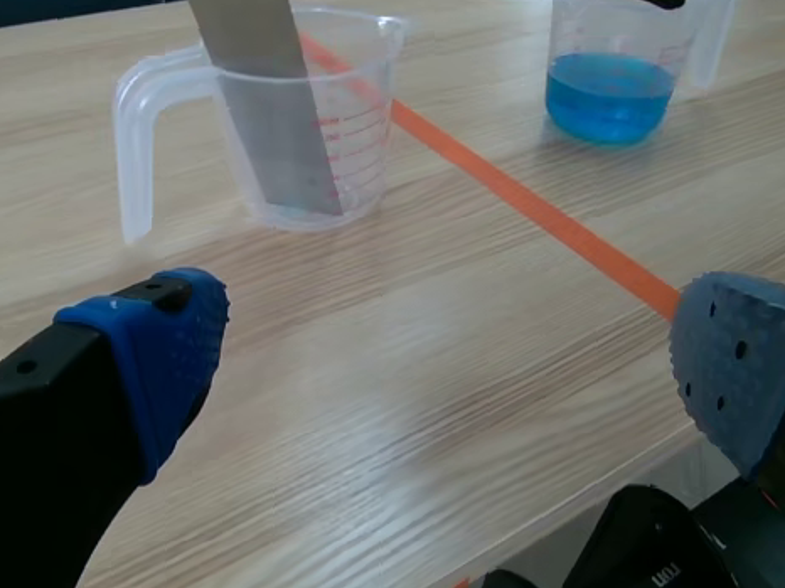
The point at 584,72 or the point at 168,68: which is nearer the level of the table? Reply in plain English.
The point at 584,72 is lower.

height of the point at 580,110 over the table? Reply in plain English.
Its height is 22 mm.

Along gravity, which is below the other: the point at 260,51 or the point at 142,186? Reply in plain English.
The point at 142,186 is lower.

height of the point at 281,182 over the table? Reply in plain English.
It's 35 mm up.

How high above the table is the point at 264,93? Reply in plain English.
It's 80 mm up.

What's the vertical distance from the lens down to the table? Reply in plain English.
The camera is at 192 mm.

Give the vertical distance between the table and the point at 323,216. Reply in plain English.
It's 15 mm up.

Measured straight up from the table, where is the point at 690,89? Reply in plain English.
It's 0 mm up.

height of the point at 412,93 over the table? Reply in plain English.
Its height is 0 mm.

